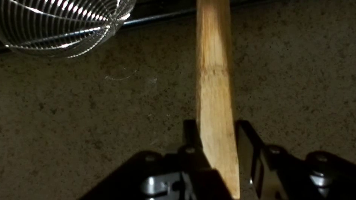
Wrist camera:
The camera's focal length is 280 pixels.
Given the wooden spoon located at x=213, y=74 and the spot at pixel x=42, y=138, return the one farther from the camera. The spot at pixel x=42, y=138
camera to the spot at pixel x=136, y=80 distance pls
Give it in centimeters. Around 43.8cm
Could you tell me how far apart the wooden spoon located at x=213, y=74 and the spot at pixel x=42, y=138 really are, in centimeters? Around 34.1cm
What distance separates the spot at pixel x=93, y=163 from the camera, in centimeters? Around 42.7cm
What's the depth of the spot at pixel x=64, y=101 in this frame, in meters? Around 0.420m
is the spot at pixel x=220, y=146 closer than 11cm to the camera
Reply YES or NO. NO
